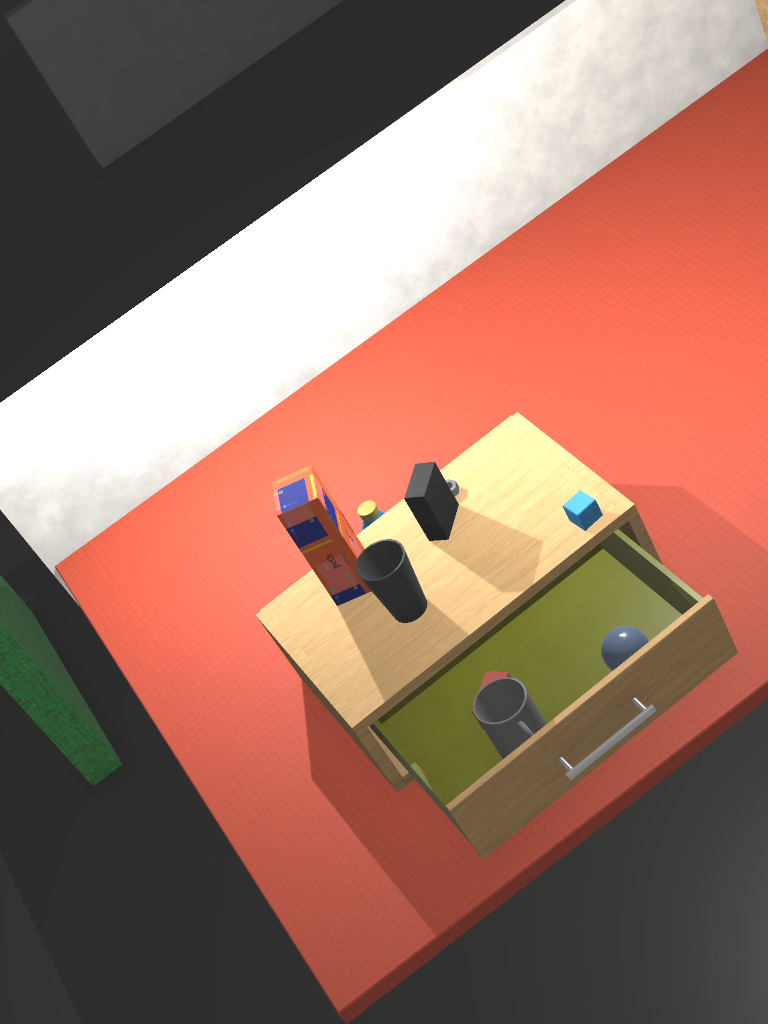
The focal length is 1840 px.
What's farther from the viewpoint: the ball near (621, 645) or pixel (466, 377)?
pixel (466, 377)
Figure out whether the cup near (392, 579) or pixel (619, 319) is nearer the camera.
cup near (392, 579)
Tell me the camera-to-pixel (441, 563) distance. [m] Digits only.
2.60
